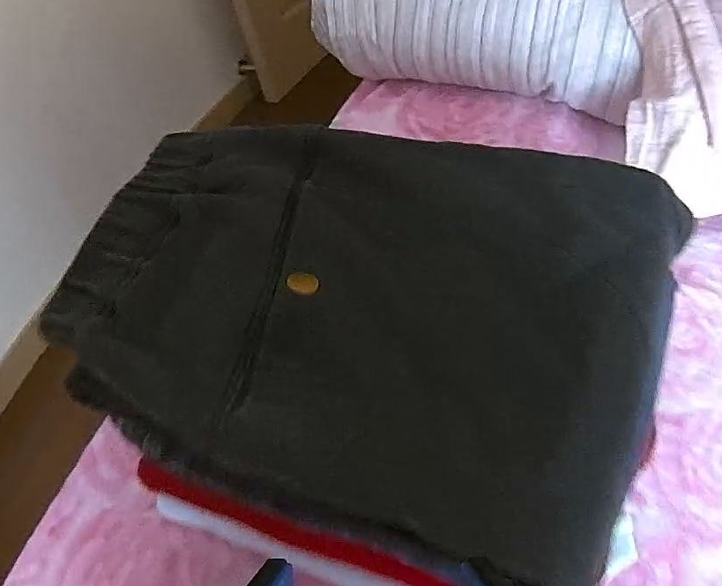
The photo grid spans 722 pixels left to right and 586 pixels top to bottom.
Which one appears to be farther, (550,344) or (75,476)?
(75,476)

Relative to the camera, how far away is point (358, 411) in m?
0.26

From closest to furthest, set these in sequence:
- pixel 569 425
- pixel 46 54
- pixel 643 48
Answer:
pixel 569 425
pixel 643 48
pixel 46 54

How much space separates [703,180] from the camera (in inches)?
18.80

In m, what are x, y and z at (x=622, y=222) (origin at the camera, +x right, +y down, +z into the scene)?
(0.133, -0.040, 0.323)

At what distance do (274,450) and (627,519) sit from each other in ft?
0.74

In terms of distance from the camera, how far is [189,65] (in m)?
1.54

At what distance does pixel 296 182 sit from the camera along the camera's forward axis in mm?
357

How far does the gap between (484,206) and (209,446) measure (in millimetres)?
180

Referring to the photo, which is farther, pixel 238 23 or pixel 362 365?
pixel 238 23

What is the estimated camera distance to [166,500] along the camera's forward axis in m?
0.40

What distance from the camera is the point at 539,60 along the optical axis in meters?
0.61

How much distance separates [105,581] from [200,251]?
233mm

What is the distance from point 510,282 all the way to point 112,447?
0.32 metres

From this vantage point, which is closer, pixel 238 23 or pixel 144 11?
pixel 144 11

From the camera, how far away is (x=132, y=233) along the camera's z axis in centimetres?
34.4

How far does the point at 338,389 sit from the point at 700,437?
276 mm

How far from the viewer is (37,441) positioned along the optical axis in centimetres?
120.2

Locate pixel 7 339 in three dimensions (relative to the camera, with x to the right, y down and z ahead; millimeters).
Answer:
(-745, 71, 1262)

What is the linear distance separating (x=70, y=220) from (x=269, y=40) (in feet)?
2.26

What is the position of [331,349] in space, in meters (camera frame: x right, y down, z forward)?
(-0.013, 0.024, 0.284)

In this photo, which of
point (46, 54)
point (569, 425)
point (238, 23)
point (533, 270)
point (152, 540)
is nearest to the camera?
point (569, 425)

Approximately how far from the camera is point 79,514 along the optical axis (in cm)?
42.6
